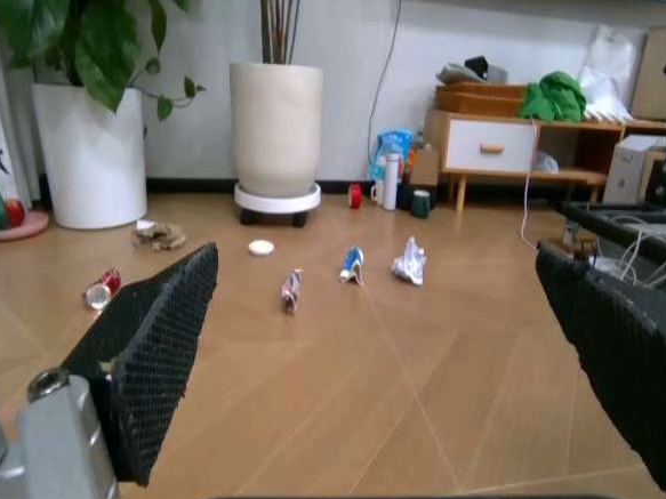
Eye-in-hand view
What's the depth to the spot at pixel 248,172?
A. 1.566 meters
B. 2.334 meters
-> A
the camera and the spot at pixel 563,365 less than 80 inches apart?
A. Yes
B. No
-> A
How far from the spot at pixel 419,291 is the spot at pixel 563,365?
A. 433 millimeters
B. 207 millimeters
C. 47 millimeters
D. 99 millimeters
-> A
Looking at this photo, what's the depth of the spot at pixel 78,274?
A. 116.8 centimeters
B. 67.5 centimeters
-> A
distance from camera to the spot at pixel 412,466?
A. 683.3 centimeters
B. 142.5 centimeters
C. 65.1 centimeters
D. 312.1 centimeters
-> C
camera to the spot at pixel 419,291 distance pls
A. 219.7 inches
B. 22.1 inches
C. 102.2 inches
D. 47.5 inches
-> D
